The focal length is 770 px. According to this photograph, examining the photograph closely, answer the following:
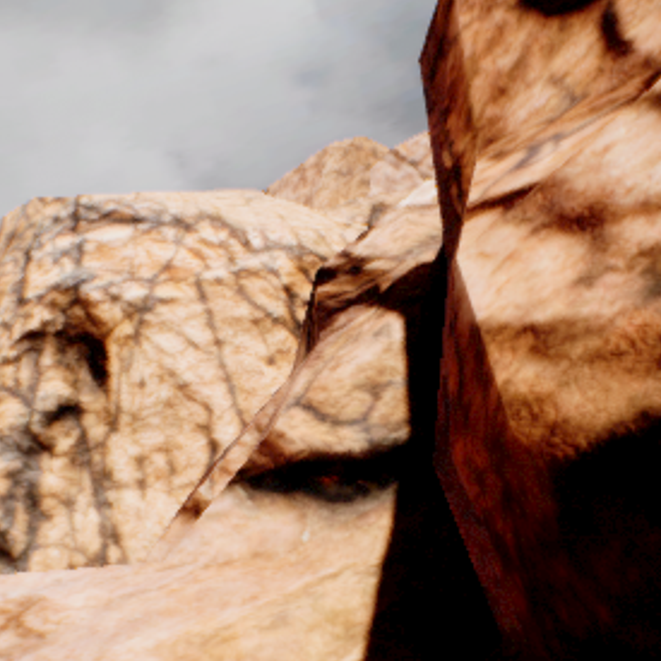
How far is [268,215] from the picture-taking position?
21.0 metres

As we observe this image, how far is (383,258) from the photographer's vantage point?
9138 mm

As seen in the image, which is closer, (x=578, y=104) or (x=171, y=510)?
(x=578, y=104)

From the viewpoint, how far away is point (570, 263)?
10.1 feet

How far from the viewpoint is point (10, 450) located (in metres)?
16.9

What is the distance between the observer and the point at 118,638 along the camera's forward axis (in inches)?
219

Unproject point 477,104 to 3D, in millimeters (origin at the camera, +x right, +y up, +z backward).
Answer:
(1159, 1729, -6060)

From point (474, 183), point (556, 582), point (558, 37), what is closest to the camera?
point (556, 582)

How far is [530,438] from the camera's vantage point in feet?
8.85

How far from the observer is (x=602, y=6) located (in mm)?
5236

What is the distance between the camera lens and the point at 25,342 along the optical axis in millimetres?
18148

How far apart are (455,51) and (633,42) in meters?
2.01

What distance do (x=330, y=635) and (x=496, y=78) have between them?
4.29 metres

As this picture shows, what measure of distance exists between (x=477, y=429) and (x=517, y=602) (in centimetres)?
80

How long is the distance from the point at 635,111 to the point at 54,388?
1644 cm

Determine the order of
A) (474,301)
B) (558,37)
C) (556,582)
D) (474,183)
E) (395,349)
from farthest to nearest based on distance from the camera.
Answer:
(395,349) > (558,37) > (474,183) > (474,301) > (556,582)

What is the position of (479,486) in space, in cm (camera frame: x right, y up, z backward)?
(67, -70, -331)

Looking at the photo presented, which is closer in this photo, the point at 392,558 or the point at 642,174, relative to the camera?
the point at 642,174

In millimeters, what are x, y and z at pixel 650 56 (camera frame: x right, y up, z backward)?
(1899, 1600, -4556)

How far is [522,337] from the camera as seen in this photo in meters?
3.03

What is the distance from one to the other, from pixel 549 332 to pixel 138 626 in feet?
13.7

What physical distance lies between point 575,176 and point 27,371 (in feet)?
54.0

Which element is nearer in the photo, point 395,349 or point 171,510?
point 395,349
